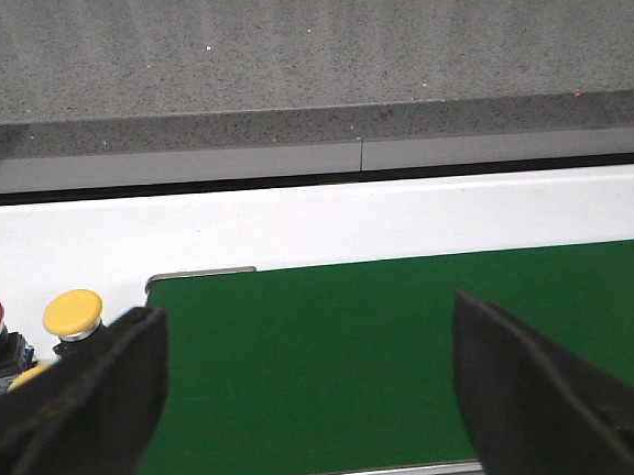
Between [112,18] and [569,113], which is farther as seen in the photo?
[112,18]

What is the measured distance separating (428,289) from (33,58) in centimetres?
52.4

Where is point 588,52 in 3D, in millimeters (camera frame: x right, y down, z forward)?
(292, -200, 583)

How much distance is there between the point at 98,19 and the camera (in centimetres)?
69.7

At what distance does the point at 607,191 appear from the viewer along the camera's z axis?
55.6cm

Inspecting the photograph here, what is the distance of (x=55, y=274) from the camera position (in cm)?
49.4

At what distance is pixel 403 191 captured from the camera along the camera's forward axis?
1.862ft

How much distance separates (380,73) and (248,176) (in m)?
0.178

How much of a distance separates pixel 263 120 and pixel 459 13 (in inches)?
12.74

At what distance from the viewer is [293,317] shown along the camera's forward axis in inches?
14.34

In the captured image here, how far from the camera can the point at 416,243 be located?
51.0cm

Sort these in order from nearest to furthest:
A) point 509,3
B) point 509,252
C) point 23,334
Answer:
point 509,252 < point 23,334 < point 509,3

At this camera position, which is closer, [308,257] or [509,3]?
[308,257]

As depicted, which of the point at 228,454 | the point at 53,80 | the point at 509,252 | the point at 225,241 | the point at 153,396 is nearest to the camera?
the point at 153,396

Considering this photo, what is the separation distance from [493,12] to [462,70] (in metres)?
0.171

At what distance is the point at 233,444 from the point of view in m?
0.299

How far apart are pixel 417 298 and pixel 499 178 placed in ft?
0.860

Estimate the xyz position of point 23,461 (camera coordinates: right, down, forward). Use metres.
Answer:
(-0.035, 0.027, 0.066)

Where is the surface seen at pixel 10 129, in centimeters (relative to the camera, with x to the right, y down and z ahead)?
(-29.4, -10.4, 51.3)

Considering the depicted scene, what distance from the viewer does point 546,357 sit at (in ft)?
0.277

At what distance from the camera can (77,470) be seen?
76mm

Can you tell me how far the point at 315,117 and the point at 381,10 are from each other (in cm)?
25.8

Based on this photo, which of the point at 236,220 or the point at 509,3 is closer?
the point at 236,220
